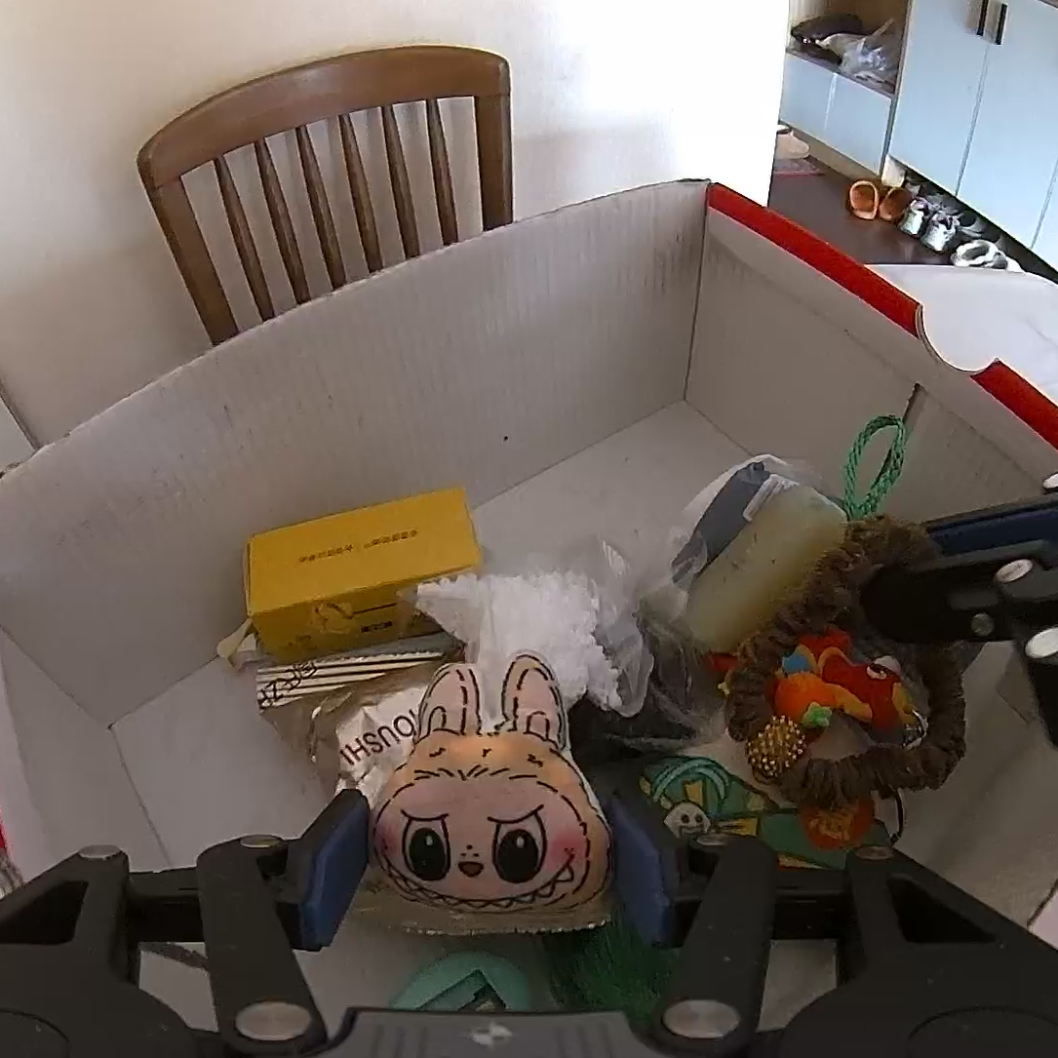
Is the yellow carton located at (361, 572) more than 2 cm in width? Yes
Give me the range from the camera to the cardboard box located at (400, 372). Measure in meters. 0.213 m
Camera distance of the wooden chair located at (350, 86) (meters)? 0.676 m
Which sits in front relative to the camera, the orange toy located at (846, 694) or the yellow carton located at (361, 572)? The orange toy
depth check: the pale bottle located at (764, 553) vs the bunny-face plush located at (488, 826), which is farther The pale bottle
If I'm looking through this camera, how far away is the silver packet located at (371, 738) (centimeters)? 18.2 cm
